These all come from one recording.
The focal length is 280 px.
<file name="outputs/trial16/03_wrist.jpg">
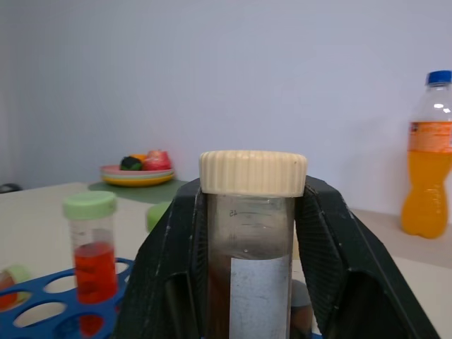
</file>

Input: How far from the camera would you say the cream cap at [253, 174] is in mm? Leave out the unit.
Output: 74
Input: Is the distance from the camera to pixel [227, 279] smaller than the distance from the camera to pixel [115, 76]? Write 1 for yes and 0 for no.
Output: 1
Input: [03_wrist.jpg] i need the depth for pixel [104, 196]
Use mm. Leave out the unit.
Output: 197
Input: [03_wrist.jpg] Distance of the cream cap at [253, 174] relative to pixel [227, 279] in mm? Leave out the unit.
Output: 33
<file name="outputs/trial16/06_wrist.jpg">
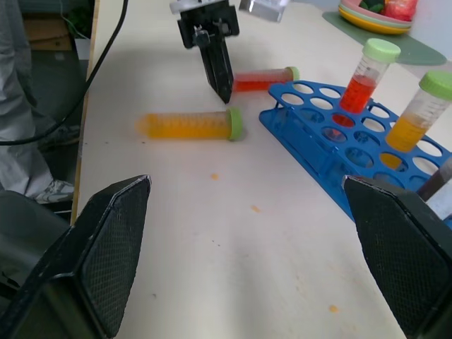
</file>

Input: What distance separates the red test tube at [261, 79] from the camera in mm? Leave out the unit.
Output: 387
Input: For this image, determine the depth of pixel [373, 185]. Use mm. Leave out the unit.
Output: 82
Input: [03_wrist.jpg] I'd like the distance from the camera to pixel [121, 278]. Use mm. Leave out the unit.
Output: 219
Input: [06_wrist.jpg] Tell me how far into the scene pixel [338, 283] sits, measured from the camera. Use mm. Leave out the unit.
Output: 214
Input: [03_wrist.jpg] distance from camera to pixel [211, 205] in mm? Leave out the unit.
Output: 86
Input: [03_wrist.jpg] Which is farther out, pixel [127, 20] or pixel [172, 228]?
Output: pixel [127, 20]
